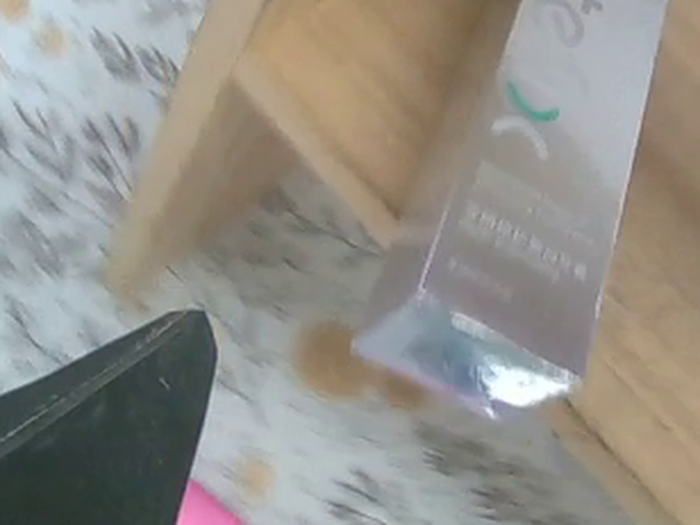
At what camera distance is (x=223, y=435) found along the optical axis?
0.415 metres

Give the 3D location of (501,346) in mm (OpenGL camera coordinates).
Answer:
(32, -18, -188)

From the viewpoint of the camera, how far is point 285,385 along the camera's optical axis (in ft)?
1.422

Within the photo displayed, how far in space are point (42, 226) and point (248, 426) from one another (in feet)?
0.422

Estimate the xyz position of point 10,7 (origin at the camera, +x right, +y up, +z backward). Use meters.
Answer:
(-0.162, 0.123, -0.451)

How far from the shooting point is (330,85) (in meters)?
0.239

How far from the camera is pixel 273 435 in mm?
424

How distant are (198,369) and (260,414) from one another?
0.915ft

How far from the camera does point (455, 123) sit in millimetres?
225

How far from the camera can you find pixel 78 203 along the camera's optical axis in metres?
0.430

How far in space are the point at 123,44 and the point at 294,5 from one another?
259 mm

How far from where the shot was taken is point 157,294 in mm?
427

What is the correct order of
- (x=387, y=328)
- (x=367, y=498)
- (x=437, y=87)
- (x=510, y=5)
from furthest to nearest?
(x=367, y=498) → (x=437, y=87) → (x=510, y=5) → (x=387, y=328)

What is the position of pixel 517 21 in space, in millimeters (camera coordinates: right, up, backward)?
(42, 61, -219)

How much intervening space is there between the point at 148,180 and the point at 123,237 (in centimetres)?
5.5

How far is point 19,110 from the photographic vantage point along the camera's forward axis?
0.435 m

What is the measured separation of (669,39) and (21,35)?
1.012 ft

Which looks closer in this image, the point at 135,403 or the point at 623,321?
the point at 135,403

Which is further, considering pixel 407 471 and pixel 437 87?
pixel 407 471

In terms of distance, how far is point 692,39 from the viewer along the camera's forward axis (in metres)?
0.304

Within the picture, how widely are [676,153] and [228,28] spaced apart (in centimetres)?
14.7

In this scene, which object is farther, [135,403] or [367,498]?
[367,498]

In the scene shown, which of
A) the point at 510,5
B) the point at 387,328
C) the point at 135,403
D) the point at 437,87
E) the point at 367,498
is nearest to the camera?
the point at 135,403
